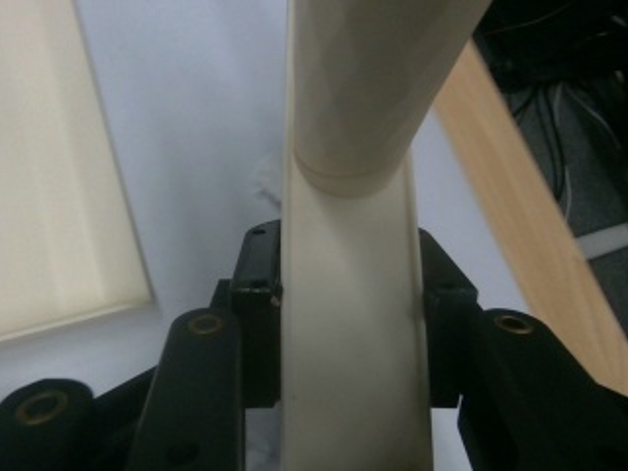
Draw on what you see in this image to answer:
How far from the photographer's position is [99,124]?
0.542ft

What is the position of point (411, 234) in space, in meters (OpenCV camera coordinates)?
(0.020, 0.000, 0.088)

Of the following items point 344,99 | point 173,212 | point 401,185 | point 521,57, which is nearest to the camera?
point 344,99

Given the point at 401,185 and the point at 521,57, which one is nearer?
the point at 401,185

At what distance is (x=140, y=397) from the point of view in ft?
0.221

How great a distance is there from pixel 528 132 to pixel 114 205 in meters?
1.519

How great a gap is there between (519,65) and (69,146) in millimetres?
1529

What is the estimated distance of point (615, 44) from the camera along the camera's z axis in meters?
1.473

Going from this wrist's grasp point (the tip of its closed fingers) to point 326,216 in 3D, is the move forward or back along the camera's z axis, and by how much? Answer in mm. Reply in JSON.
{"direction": "back", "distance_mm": 25}

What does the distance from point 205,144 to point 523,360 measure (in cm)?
15.5

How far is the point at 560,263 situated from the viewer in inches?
11.34

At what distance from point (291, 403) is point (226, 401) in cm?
2.3

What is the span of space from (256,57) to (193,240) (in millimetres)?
104

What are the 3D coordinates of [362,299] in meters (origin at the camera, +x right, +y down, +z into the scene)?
(0.009, 0.012, 0.083)

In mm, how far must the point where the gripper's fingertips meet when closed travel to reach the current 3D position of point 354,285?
30

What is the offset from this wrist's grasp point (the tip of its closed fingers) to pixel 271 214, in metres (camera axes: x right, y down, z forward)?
(-0.022, -0.018, 0.074)

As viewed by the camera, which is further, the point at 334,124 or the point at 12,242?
the point at 12,242

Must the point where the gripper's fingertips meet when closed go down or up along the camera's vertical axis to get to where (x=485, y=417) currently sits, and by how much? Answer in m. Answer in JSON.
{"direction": "down", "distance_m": 0.019}

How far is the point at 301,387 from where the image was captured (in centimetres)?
7.7

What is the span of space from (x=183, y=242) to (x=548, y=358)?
134 mm

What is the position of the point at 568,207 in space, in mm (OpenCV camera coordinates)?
(792, -89, 1368)

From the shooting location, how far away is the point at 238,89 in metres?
0.202

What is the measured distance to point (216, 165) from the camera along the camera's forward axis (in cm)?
18.3

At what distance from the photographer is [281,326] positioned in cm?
8.1

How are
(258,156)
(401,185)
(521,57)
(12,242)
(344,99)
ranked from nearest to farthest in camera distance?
(344,99)
(401,185)
(12,242)
(258,156)
(521,57)

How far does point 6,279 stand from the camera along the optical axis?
0.135 metres

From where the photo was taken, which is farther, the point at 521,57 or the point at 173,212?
the point at 521,57
